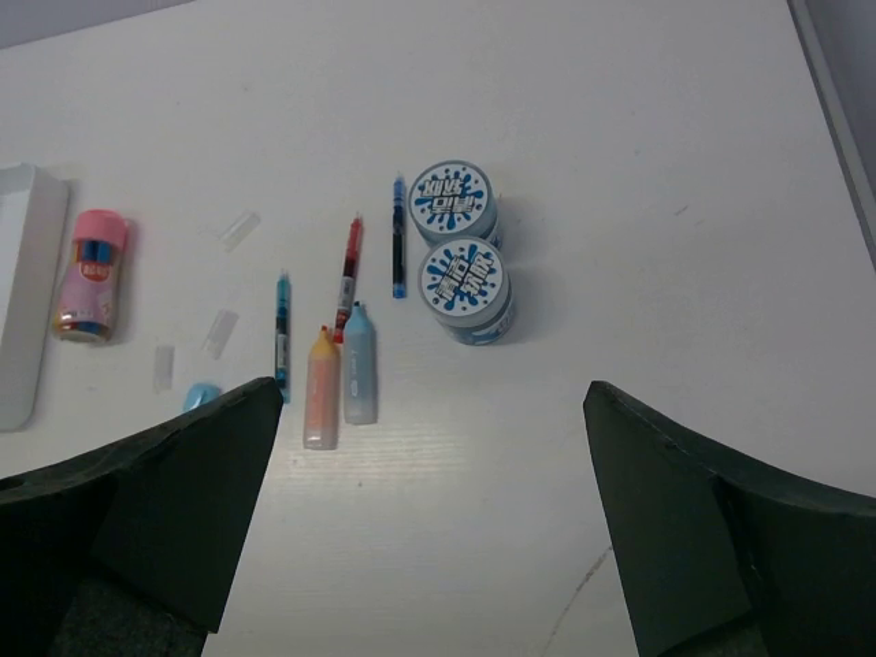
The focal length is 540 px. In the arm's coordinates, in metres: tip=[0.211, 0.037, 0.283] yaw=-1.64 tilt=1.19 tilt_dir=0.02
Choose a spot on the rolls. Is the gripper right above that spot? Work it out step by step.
Rolls: at (466, 281)
Spot straight below the gripper: (526, 459)
Error right in the picture ≈ -0.030 m
Error up in the picture ≈ 0.116 m
Picture right, in the arm's axes = (cos(yaw), sin(yaw)) = (cos(-1.64), sin(-1.64)) = (-0.069, -0.998)
Picture up, in the arm's axes = (-sin(yaw), cos(yaw)) = (0.998, -0.069)
Move = error right * picture right + error up * picture up = -0.030 * (-0.069, -0.998) + 0.116 * (0.998, -0.069) = (0.118, 0.022) m
Goal = tip + move = (0.211, 0.037) + (0.118, 0.022) = (0.329, 0.059) m
Length of the move = sqrt(0.118^2 + 0.022^2) = 0.120 m
Lined up (within 0.02 m)? 0.120 >= 0.02, so no
